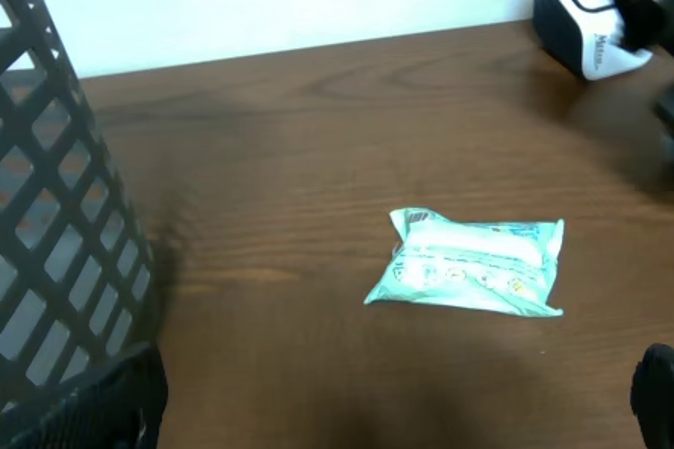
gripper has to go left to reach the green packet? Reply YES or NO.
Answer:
NO
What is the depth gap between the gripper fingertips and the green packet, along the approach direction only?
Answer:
19.6 cm
